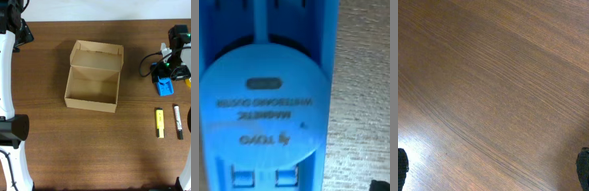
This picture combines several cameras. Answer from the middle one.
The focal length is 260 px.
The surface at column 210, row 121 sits 99 millimeters from the camera.
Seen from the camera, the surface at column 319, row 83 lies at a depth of 99 millimeters.
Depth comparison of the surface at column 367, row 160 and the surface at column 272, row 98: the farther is the surface at column 367, row 160.
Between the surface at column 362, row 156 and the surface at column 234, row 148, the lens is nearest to the surface at column 234, row 148.
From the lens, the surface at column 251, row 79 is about 94 millimeters away.
